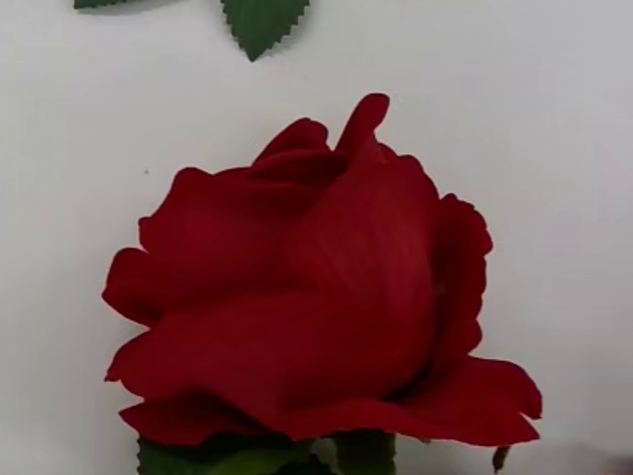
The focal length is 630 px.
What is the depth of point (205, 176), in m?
0.12
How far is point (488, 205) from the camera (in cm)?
19.2
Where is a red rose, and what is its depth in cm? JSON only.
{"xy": [303, 287], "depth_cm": 10.8}
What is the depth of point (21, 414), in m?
0.16
